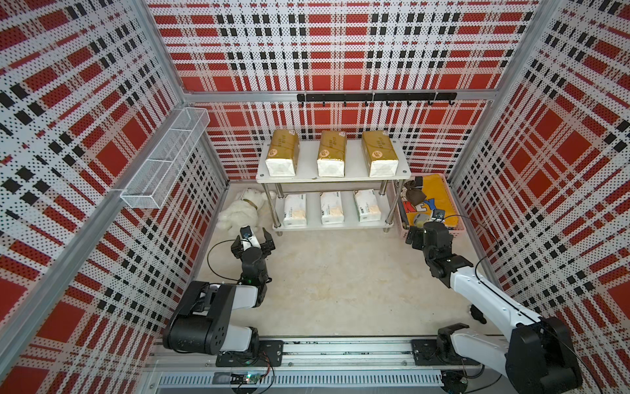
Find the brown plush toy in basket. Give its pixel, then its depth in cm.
(415, 195), 104.4 cm
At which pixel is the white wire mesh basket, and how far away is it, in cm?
(156, 175), 72.9 cm
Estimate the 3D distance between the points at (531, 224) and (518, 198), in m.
0.100
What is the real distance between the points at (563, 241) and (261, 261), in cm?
87.3
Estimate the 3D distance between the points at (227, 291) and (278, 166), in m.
0.380
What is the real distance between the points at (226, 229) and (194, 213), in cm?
14.9
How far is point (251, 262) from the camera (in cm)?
67.5
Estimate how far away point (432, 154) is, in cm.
117.6
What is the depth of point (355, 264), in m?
0.954
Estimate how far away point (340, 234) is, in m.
1.040
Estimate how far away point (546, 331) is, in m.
0.441
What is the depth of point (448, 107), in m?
0.978
